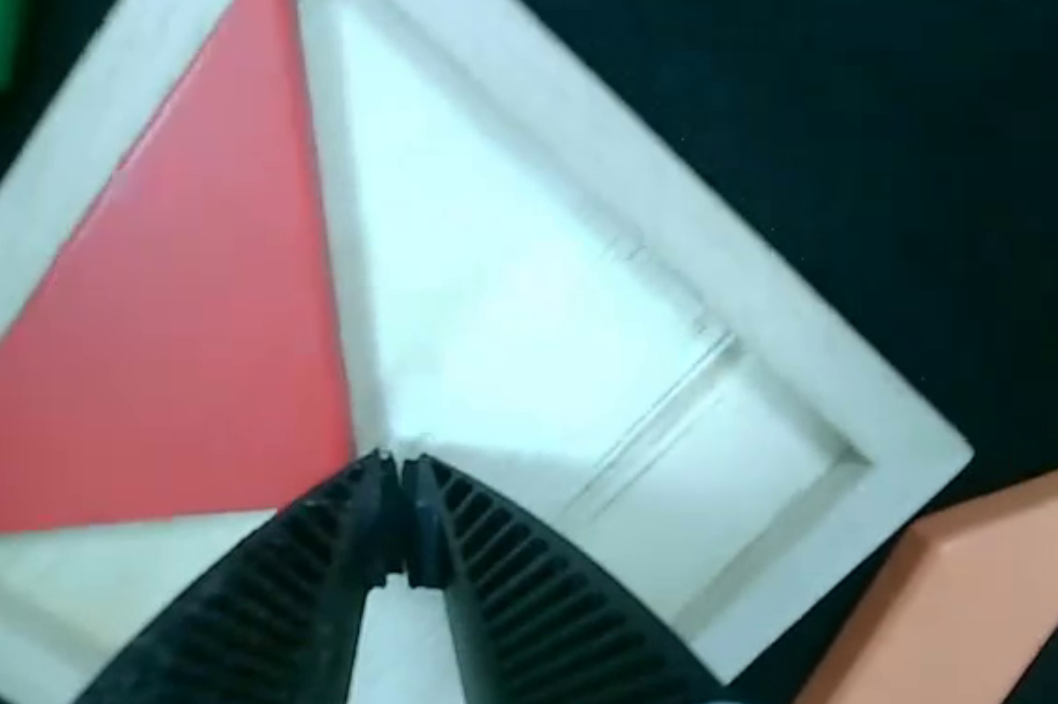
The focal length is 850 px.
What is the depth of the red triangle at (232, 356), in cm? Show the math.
Actual size ≈ 4.7 cm
Edge pixels: (68, 243), (349, 437)
Size in the image = √((349 - 68)² + (437 - 243)²) = 341 px
Depth = focal length × actual size / size in the image = 850 × 4.7 / 341 = 11.7 cm
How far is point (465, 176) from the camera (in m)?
0.118
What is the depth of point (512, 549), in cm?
10.7
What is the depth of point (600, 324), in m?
0.125
